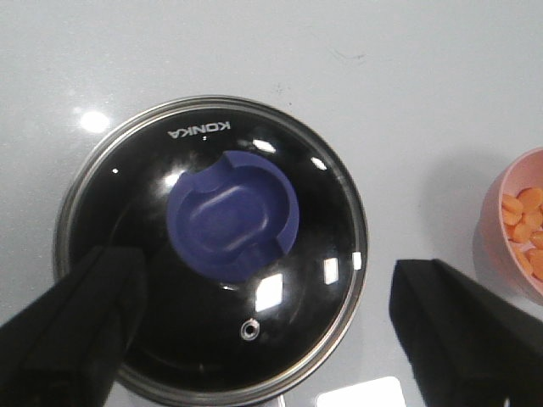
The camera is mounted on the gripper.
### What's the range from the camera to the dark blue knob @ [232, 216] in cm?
19.1

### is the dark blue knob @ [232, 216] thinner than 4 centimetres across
No

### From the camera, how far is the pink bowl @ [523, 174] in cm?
34.8

